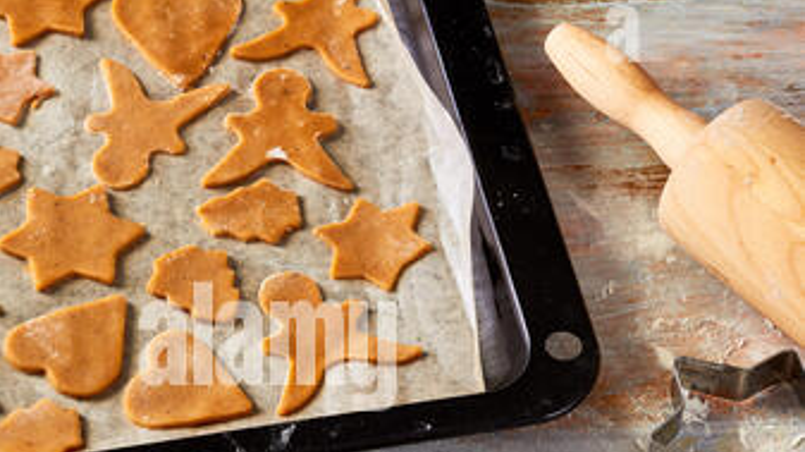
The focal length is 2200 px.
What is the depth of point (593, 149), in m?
0.989
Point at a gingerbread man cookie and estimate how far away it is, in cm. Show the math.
Position in the image: (318, 336)
Edges: (261, 304), (409, 362)
Apparent size = sqrt((409 - 261)^2 + (362 - 304)^2) = 159 px
Actual size: about 6.7 cm
Depth = focal length * actual size / apparent size = 2200 * 6.7 / 159 = 92.7 cm
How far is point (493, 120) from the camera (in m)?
0.951
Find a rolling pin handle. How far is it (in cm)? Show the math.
Position in the image: (622, 92)
Edges: (550, 34), (689, 147)
Apparent size = sqrt((689 - 550)^2 + (147 - 34)^2) = 179 px
Actual size: about 7.5 cm
Depth = focal length * actual size / apparent size = 2200 * 7.5 / 179 = 92.2 cm
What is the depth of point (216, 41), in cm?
101.8
